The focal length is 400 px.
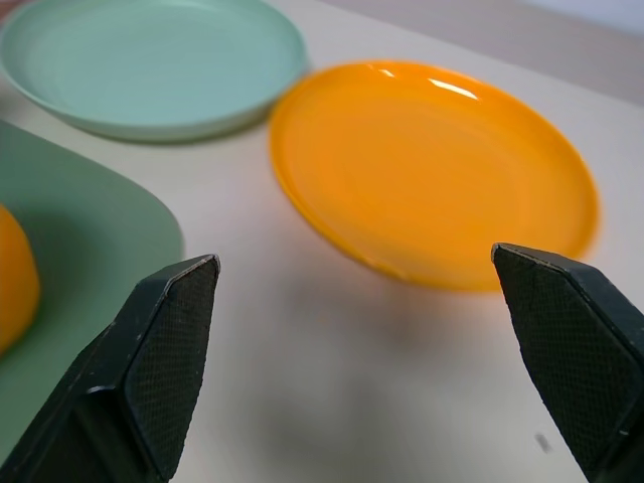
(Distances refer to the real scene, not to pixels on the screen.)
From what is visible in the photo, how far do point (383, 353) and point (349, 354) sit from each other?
0.015m

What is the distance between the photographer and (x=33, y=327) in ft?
0.506

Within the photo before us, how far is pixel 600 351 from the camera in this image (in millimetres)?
65

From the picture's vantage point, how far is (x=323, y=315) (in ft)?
0.594

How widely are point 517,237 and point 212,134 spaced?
18.7cm

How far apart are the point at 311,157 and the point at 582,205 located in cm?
16.6

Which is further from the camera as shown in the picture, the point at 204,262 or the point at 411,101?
the point at 411,101

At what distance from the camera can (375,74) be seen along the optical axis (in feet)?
0.954

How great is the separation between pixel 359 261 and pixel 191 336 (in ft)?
0.437

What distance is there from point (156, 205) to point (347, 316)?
0.377 feet

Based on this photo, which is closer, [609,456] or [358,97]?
[609,456]

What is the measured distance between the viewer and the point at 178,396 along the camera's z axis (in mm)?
73

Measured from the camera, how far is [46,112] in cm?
24.1

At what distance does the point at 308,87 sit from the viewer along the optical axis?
26.3 centimetres

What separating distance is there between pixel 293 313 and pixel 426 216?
0.100m

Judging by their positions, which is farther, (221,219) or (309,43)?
(309,43)

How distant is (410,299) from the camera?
0.193 m

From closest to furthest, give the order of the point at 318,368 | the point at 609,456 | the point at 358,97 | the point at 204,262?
the point at 609,456
the point at 204,262
the point at 318,368
the point at 358,97

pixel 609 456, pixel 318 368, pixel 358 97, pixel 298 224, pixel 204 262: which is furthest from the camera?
pixel 358 97

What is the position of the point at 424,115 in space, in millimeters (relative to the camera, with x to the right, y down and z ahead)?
(78, -91, 286)

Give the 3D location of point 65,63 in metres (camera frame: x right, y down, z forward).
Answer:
(-0.172, -0.122, 0.269)

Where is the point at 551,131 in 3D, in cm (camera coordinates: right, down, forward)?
(16.2, -7.5, 27.0)

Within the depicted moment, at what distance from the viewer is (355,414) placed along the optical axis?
0.152 m
